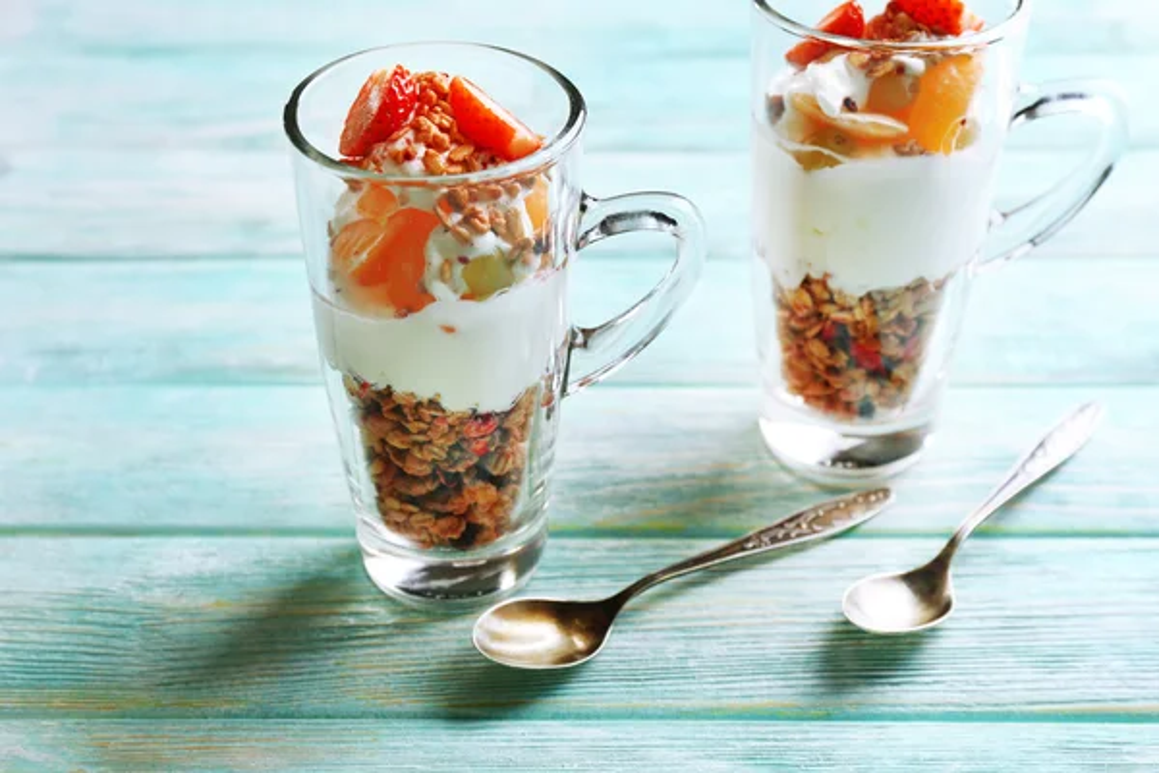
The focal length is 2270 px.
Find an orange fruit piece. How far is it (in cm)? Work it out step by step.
Position in the image: (400, 259)
Edges: (391, 304), (412, 207)
Apparent size = sqrt((412 - 391)^2 + (304 - 207)^2) = 99 px
Physical size: about 2.5 cm
Depth = focal length * physical size / apparent size = 2270 * 2.5 / 99 = 57.3 cm
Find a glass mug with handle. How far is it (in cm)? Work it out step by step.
Position in the image: (458, 306)
Edges: (458, 43), (462, 600)
Apparent size = sqrt((462 - 458)^2 + (600 - 43)^2) = 557 px
Physical size: about 14.5 cm
Depth = focal length * physical size / apparent size = 2270 * 14.5 / 557 = 59.1 cm
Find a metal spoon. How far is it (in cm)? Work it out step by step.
Position in the image: (597, 617)
Edges: (481, 652), (891, 493)
Apparent size = sqrt((891 - 481)^2 + (652 - 493)^2) = 440 px
Physical size: about 11.9 cm
Depth = focal length * physical size / apparent size = 2270 * 11.9 / 440 = 61.4 cm
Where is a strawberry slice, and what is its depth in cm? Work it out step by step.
Position in the image: (489, 122)
Edges: (451, 89), (530, 153)
Apparent size = sqrt((530 - 451)^2 + (153 - 89)^2) = 102 px
Physical size: about 2.6 cm
Depth = focal length * physical size / apparent size = 2270 * 2.6 / 102 = 57.9 cm
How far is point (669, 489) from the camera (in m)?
0.676
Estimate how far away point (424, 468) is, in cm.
60.1
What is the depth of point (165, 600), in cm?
62.6
